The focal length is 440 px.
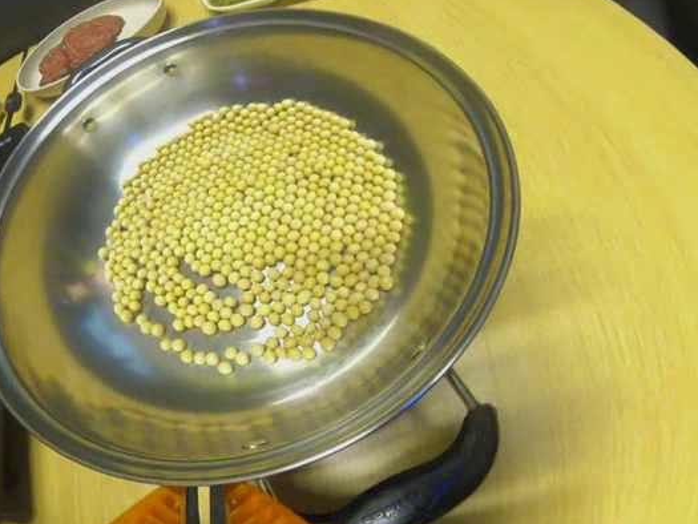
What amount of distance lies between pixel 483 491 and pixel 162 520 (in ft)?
0.47

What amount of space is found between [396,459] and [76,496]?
0.602 feet

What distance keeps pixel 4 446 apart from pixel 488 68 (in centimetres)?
46.3

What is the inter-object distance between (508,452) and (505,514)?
0.03 meters

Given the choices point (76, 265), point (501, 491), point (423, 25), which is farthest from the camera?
point (423, 25)

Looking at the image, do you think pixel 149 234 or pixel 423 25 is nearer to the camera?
pixel 149 234

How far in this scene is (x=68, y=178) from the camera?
20.9cm

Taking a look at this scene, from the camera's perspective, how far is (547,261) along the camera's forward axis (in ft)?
0.70

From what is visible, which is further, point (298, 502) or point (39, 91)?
point (39, 91)

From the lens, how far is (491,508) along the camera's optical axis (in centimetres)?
16.0

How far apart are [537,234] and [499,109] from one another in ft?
0.35

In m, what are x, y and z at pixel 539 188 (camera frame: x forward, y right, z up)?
(0.234, 0.117, 0.050)

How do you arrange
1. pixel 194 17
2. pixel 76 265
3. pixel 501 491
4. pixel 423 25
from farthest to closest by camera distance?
pixel 194 17 → pixel 423 25 → pixel 76 265 → pixel 501 491

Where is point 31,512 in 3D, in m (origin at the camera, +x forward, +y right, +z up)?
(0.166, -0.182, -0.181)

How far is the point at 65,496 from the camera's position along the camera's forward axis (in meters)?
0.17

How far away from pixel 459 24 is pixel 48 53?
1.526 feet

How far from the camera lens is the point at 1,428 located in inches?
6.76

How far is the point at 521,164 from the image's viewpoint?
0.24m

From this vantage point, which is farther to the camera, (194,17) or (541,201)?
(194,17)

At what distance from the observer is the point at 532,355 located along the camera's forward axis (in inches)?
7.52

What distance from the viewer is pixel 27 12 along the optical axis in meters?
0.40

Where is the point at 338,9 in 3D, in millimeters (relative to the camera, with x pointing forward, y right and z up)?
(346, 17, 270)

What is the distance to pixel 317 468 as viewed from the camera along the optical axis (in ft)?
0.58
